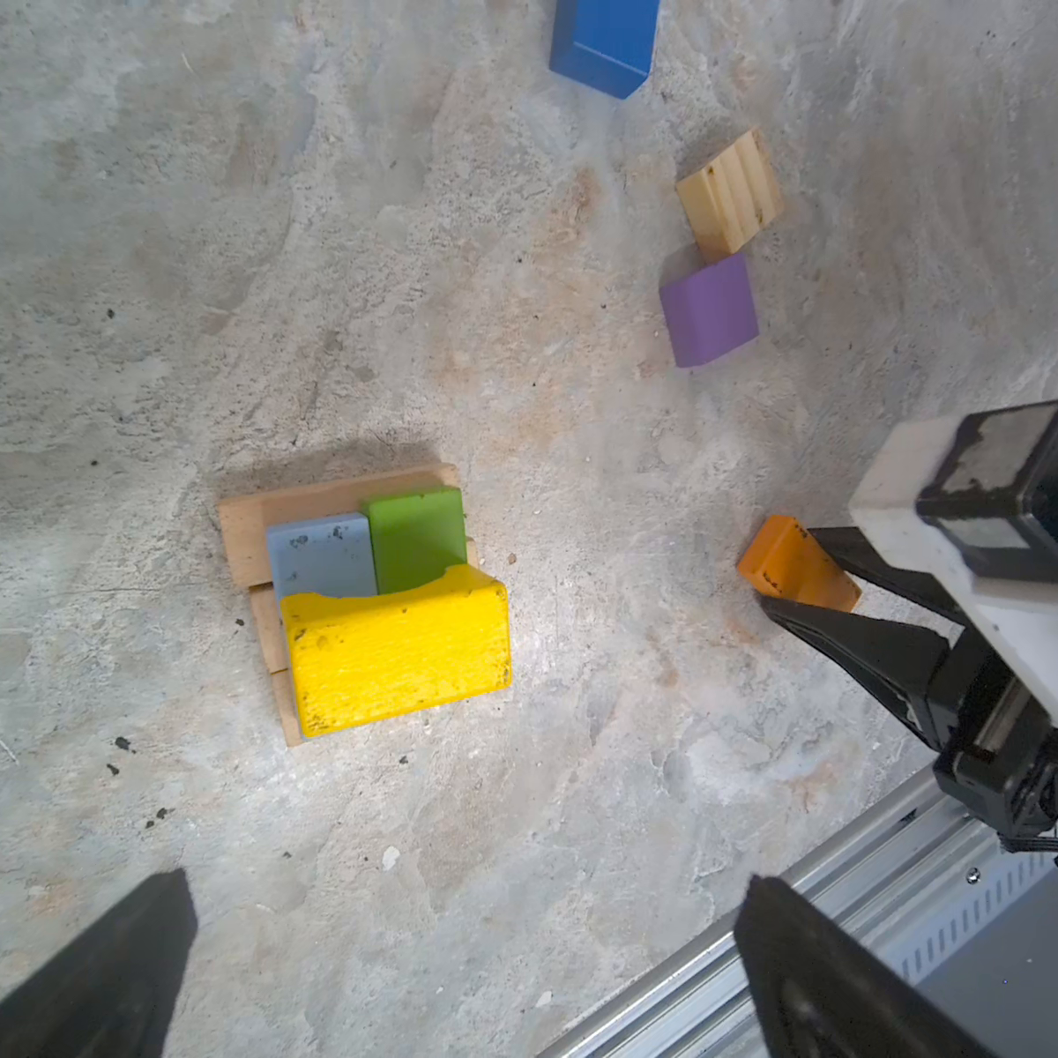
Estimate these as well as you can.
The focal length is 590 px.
Prompt: Trimming the picture from its right side, which would disappear sooner: the orange bar at (790,568) or the yellow bar at (398,651)?
Response: The orange bar

Prompt: If this photo is mirrored horizontally, which side of the purple cube at (707,310) will the green bar at (418,544) be on, right or left?
Response: Right

Prompt: If the robot turned its wrist camera as little as possible so that the light-blue bar at (323,560) ended up dead centre, would it turn right or left?
Response: Left

Prompt: Which would survive longer if the image were gradually cropped from the right: the purple cube at (707,310) or the green bar at (418,544)?
Response: The green bar

Prompt: If this image were a map with north pointing down, which of the tan block at (731,191) or the light-blue bar at (323,560) would lie further north?
Response: The light-blue bar

Prompt: If the tan block at (731,191) slid steadily leftward across the picture while the yellow bar at (398,651) stayed put, would their side-to-side gap shrink at first?
Response: Yes

